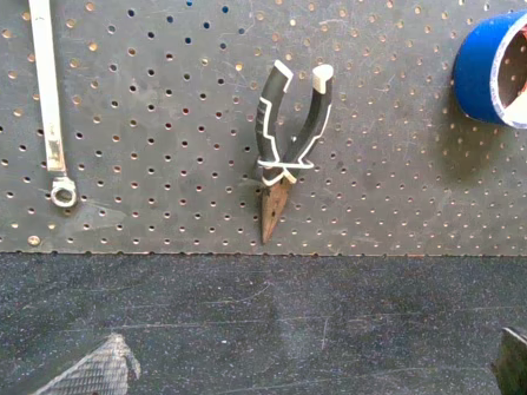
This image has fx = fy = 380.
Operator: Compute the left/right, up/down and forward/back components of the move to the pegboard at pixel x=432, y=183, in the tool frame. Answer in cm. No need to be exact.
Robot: Measured from the fingertips in the gripper frame, the pegboard at pixel x=432, y=183 lies 11 centimetres right, 7 centimetres down and 30 centimetres forward.
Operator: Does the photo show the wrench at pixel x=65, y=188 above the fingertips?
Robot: Yes.
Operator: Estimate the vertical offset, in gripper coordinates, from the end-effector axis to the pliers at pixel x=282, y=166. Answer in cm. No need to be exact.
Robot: The up/down move of the end effector in its own frame that lines it up with the pliers at pixel x=282, y=166 is 3 centimetres down.
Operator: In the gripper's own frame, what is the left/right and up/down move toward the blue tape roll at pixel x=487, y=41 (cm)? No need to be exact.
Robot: Aligning the claw with the blue tape roll at pixel x=487, y=41 in the end effector's frame takes 13 centimetres right and 6 centimetres up.
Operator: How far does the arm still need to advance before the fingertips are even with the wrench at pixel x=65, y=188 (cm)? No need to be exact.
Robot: 19 centimetres more.
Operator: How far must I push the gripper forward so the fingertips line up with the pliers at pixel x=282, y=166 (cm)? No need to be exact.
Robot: Around 22 centimetres forward.
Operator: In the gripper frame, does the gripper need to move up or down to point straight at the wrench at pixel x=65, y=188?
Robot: In the gripper's own frame, the vertical direction toward the wrench at pixel x=65, y=188 is down.
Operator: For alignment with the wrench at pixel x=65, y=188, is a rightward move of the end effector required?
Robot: no
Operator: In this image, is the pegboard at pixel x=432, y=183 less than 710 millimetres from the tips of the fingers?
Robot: yes
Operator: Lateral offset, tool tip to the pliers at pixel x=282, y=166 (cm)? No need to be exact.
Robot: 3 centimetres left to line up with the pliers at pixel x=282, y=166.
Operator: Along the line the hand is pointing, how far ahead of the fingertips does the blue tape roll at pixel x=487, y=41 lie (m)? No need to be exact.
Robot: 0.28 metres along the approach axis.
